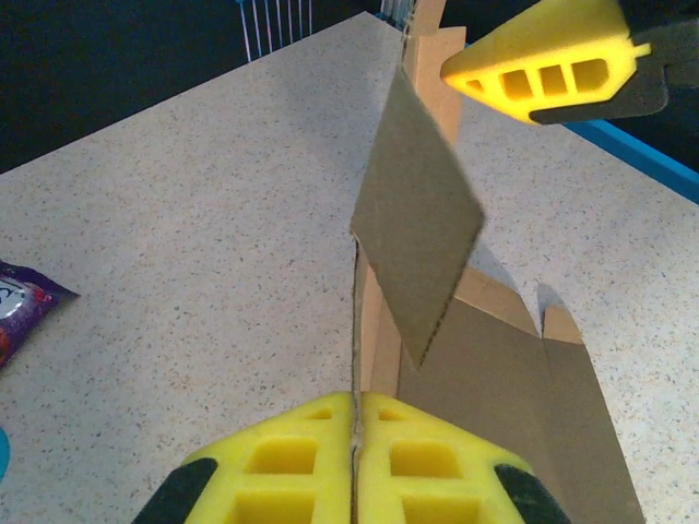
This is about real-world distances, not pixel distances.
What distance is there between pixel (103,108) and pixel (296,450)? 52.1 cm
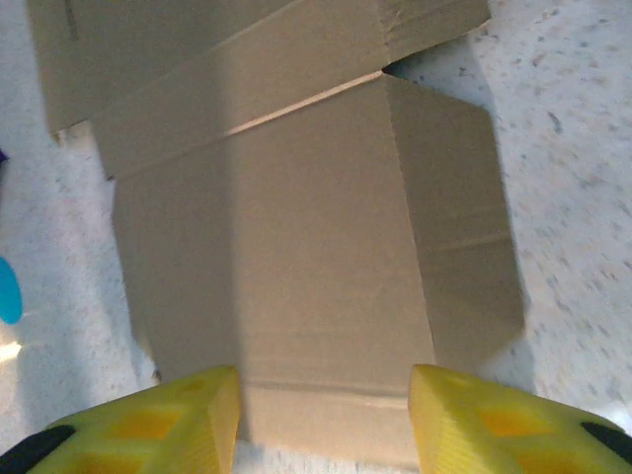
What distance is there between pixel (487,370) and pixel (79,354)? 34.3 cm
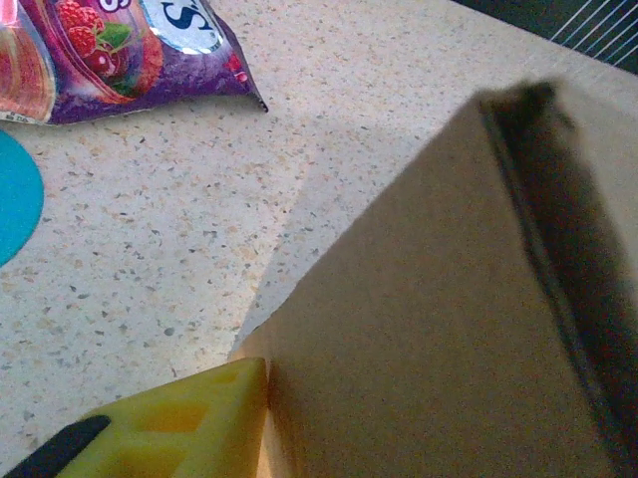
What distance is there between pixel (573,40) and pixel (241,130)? 42.1 cm
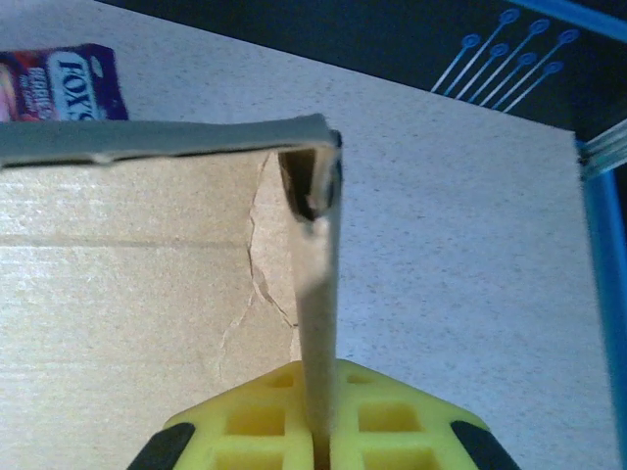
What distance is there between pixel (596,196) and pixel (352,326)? 41.7 cm
